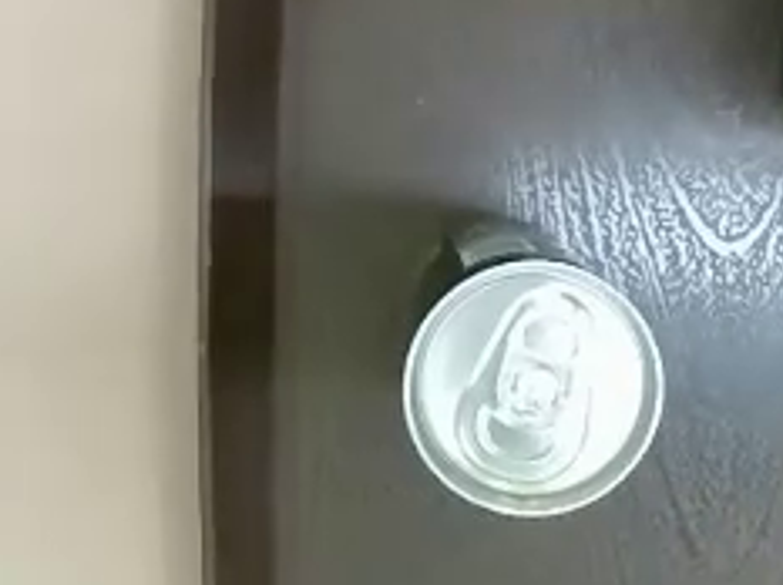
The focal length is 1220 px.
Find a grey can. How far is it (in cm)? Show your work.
Pixel: (536, 378)
Endpoints: (491, 510), (573, 264)
Apparent size = √((573 - 491)² + (510 - 264)²) = 259 px
True size ≈ 5.2 cm
Depth = focal length · true size / apparent size = 1220 · 5.2 / 259 = 24.5 cm
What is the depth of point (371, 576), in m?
0.37
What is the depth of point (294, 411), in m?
0.35
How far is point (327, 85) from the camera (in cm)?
33.6
